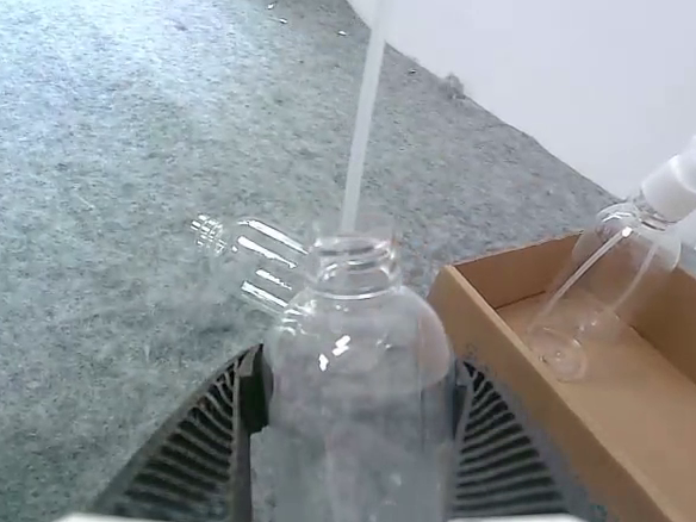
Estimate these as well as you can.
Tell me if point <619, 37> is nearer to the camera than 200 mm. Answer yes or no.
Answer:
No
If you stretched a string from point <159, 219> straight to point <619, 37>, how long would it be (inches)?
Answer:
The distance is about 15.8 in.
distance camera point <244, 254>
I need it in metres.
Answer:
The depth is 0.309 m.
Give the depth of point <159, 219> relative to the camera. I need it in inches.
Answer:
About 12.4 in.
